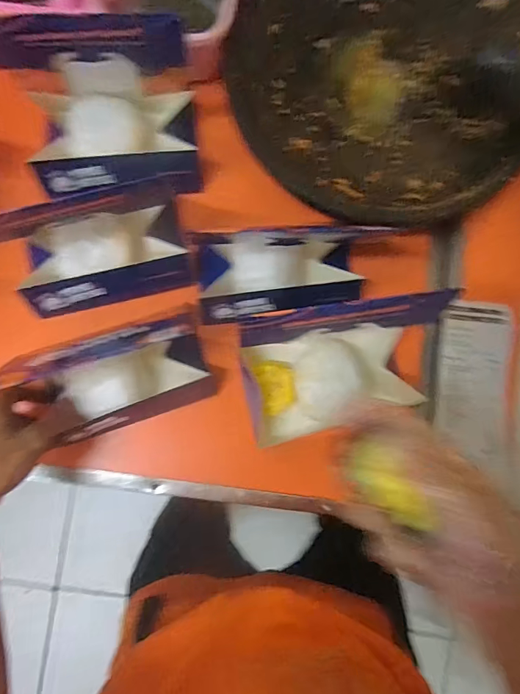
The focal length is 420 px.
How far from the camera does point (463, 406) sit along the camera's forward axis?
475mm

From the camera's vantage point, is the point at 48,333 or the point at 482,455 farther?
the point at 48,333

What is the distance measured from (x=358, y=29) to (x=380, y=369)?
374mm

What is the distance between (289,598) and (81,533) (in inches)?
40.47

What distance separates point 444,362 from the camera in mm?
476

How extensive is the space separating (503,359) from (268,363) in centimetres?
26.0

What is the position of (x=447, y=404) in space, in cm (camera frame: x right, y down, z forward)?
(20.9, 6.6, 47.5)

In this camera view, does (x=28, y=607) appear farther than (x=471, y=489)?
Yes

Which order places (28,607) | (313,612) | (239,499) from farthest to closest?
(28,607) → (239,499) → (313,612)

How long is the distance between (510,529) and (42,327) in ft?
1.719

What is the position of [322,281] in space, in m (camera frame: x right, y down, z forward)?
(0.067, -0.069, 0.460)

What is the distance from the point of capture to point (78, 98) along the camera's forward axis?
0.423 m

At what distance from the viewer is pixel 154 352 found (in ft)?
1.529

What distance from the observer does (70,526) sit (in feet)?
3.883

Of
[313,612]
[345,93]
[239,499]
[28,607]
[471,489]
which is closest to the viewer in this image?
[471,489]

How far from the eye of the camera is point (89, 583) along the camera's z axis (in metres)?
1.189

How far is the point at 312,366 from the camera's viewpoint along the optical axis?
1.417 ft

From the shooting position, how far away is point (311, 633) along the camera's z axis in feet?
1.150

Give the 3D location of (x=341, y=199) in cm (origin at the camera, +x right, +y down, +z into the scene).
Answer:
(8.6, -15.6, 46.3)

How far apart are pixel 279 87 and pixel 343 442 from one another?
38.7cm

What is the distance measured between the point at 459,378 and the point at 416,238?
16.3 cm

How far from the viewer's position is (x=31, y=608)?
3.675ft
